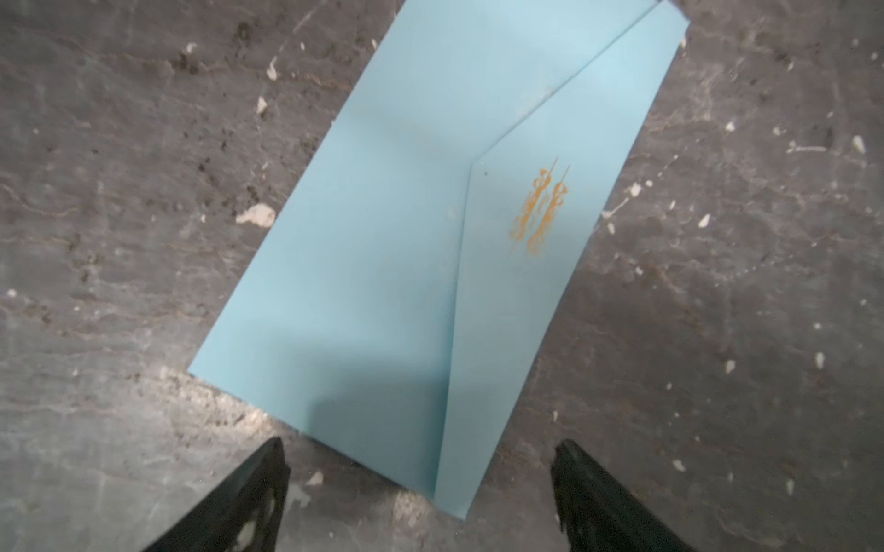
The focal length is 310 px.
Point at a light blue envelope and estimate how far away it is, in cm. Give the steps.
Position in the image: (379, 330)
Edge pixels: (328, 132), (574, 266)
Size in pixels = √((574 − 328)² + (266 − 132)²) = 280 px
Actual size ≈ 11.0 cm
Distance = focal length × actual size / size in pixels = 310 × 11.0 / 280 = 12.2 cm
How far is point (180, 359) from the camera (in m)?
0.106
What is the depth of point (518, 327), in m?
0.123
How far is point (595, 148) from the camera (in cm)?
13.2
